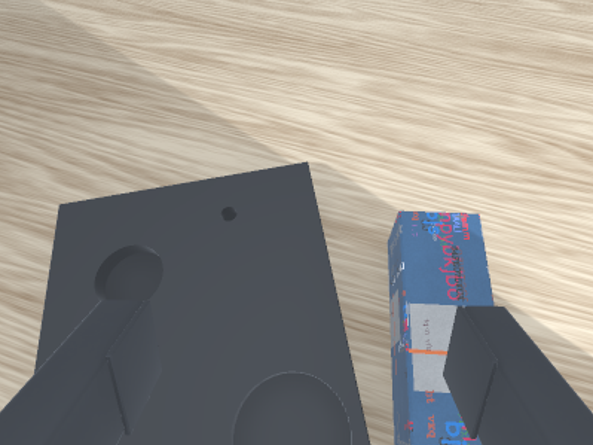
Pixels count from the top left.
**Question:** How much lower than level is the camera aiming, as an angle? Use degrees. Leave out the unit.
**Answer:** 62

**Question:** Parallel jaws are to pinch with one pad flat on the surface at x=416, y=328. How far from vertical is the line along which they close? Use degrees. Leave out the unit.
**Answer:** 0

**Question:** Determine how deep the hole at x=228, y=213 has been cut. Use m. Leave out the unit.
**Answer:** 0.006

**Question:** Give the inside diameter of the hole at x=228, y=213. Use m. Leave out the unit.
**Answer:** 0.007

